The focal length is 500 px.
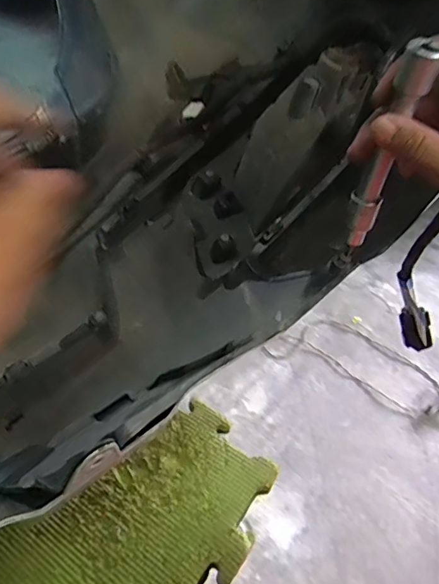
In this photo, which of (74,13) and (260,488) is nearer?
(260,488)

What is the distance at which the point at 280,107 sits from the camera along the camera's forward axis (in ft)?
1.58

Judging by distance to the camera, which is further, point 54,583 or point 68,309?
point 68,309

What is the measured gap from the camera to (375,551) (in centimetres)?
147.3

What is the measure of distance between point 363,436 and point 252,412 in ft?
1.26

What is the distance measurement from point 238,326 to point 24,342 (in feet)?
0.78

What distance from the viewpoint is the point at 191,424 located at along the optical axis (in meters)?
0.49

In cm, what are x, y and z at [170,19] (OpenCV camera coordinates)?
(-6.4, -35.2, 62.8)

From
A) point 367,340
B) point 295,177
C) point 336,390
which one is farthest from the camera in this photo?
point 367,340

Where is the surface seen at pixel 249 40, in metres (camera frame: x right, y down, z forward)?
(0.039, -0.321, 0.624)

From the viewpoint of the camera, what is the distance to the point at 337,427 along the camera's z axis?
5.759ft

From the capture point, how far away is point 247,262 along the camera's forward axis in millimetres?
480

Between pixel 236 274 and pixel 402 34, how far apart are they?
11.32 inches

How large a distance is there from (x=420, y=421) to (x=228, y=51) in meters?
1.59

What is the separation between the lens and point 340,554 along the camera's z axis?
1.46m

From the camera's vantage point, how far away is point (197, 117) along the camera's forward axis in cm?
58.4

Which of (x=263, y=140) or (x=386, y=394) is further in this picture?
(x=386, y=394)

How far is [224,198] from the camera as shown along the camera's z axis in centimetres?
52.7

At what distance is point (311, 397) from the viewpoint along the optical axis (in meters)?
1.83

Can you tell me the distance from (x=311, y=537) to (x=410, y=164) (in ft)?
4.67

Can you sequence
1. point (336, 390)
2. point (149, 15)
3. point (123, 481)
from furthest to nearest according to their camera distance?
1. point (336, 390)
2. point (149, 15)
3. point (123, 481)

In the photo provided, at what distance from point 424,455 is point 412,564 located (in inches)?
14.65

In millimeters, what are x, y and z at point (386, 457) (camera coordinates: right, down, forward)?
(551, 548, 1684)
